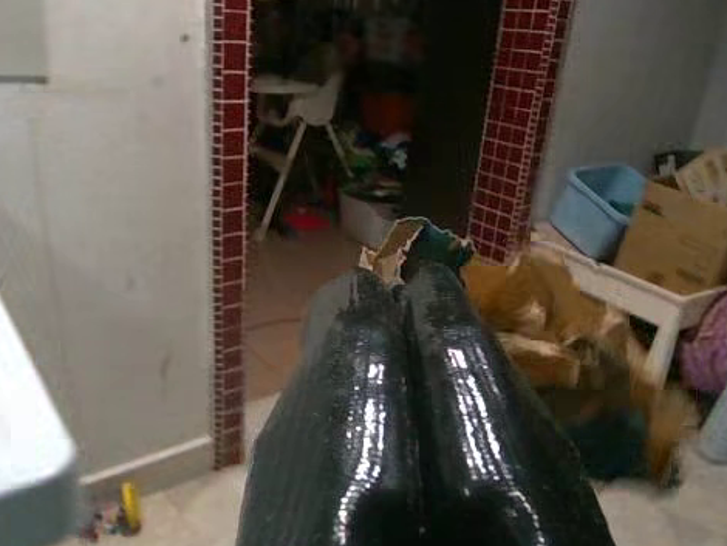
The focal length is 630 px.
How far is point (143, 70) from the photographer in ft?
3.29

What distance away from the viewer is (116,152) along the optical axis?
1015mm

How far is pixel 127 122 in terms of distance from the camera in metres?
1.01

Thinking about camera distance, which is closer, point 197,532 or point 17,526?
point 17,526

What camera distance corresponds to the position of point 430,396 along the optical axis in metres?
0.07

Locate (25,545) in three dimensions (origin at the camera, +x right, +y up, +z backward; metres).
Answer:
(-0.168, -0.135, -0.303)

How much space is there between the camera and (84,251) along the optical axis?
1.03 metres

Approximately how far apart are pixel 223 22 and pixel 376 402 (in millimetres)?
1088

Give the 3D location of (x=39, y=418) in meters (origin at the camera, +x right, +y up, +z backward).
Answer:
(-0.179, -0.080, -0.337)

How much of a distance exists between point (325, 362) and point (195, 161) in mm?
1093

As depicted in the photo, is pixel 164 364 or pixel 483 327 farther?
pixel 164 364

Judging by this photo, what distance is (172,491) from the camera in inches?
49.85

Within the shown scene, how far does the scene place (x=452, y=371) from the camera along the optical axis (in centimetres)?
6.9

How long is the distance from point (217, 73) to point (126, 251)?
1.138 feet

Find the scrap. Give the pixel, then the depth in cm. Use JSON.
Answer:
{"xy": [518, 313], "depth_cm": 11.5}

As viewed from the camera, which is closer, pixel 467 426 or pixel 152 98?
pixel 467 426

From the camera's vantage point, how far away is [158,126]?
41.04 inches

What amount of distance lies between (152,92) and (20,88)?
200 mm
